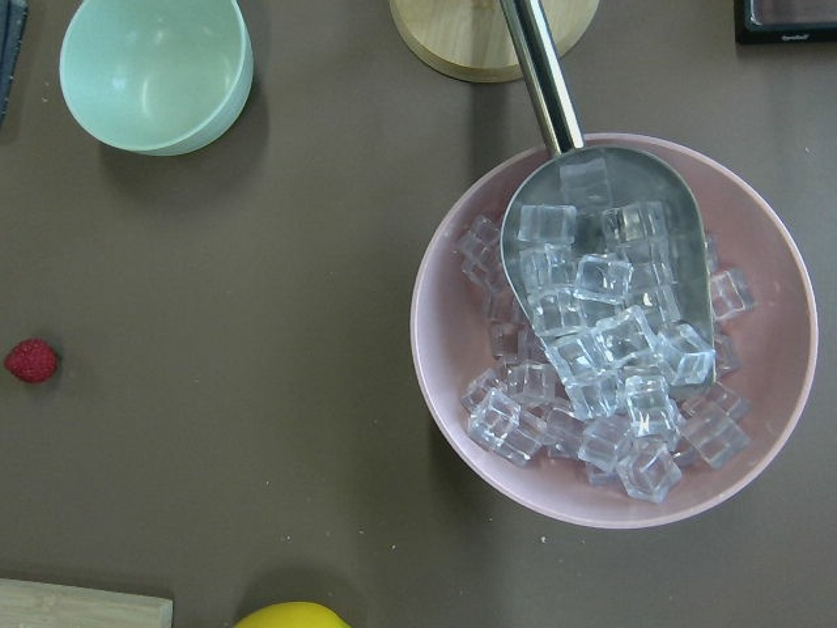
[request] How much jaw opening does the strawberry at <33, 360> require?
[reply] Just about 3.2 cm.
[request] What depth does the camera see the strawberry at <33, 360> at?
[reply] Roughly 42.8 cm.
